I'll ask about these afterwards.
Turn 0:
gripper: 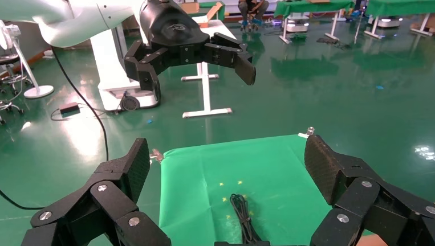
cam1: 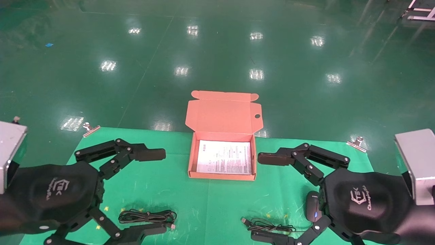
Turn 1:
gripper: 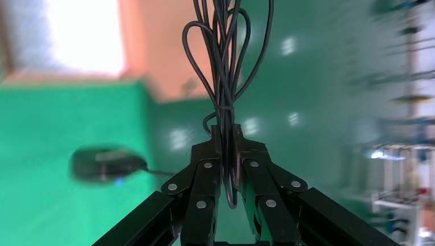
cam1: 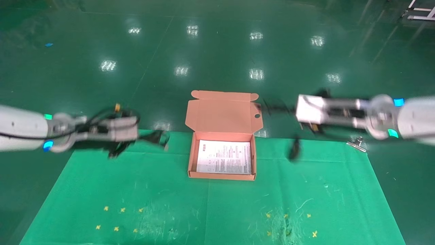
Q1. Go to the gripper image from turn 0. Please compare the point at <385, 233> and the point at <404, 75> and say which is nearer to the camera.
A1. The point at <385, 233>.

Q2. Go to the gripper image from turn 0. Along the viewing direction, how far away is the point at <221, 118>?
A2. 2.22 meters.

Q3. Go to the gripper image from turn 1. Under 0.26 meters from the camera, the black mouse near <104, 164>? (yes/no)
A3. No.

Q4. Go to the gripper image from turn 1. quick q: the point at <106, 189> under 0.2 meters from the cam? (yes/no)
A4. No.

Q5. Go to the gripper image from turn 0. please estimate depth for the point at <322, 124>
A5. 2.11 meters.

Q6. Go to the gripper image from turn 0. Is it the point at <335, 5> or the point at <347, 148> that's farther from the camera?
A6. The point at <335, 5>.

